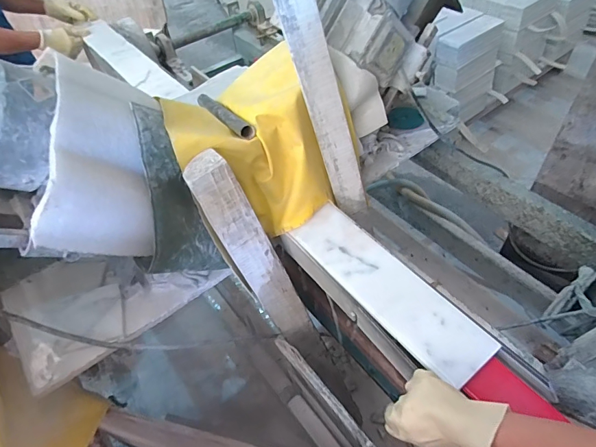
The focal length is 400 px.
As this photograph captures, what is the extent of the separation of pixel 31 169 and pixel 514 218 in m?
1.17

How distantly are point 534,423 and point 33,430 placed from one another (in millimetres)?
720

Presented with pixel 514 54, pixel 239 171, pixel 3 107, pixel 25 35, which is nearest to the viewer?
pixel 3 107

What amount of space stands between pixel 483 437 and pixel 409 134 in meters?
0.70

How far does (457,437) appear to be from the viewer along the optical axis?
17.77 inches

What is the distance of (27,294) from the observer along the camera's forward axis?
769 mm

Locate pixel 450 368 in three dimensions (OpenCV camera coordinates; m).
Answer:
(0.207, 0.196, 0.542)

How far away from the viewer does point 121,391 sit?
4.512 ft

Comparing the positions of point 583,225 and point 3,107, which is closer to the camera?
point 3,107

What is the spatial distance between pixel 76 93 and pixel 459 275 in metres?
1.42

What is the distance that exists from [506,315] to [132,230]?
4.463 feet

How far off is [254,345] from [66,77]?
0.95 m

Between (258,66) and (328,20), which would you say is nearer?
(328,20)

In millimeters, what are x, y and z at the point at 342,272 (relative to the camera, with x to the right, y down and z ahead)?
(73, 80, 656)

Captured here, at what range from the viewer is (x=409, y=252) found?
1.64m

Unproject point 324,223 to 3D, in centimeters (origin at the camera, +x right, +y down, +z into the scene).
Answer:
(4.7, -0.1, 72.2)

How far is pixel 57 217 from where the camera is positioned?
1.556 ft

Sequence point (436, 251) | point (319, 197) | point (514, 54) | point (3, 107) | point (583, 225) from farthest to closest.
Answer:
point (514, 54)
point (436, 251)
point (583, 225)
point (319, 197)
point (3, 107)

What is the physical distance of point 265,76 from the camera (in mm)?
752

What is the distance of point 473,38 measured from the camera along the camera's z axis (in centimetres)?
156.1

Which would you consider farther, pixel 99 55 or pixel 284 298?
pixel 99 55

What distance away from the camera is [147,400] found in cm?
137.2

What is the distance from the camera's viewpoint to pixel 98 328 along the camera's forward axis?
693mm
